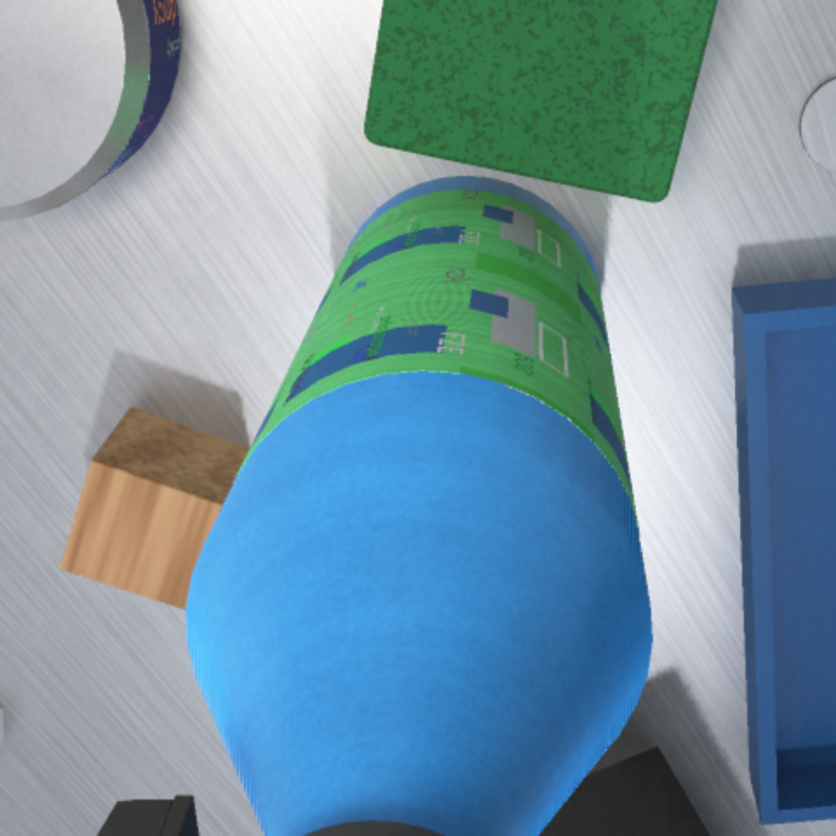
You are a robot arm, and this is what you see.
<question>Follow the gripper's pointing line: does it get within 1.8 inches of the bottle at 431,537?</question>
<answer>yes</answer>
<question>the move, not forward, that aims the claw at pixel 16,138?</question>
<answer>left by 4.3 inches; up by 1.7 inches</answer>
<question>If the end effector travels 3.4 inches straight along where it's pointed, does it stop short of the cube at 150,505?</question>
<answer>yes</answer>
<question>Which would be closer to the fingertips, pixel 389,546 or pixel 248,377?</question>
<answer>pixel 389,546</answer>
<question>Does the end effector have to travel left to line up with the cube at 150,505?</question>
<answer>yes</answer>
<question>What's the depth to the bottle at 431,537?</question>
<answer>6.3 inches</answer>
